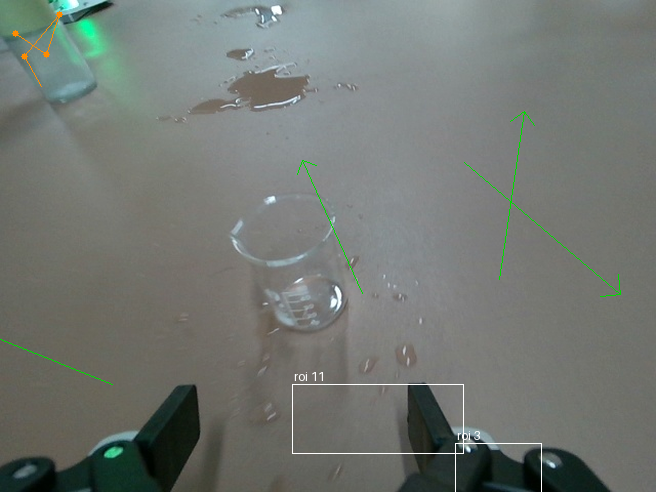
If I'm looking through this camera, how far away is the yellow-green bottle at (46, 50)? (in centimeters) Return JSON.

{"answer_cm": 50.4}

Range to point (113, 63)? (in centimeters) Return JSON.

{"answer_cm": 63.9}

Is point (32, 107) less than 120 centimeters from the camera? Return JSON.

{"answer": true}

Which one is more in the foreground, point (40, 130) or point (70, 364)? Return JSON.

{"answer": "point (70, 364)"}

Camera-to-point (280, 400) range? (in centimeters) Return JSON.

{"answer_cm": 19.4}

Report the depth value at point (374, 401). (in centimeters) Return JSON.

{"answer_cm": 18.6}

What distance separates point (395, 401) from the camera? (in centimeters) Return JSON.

{"answer_cm": 18.5}

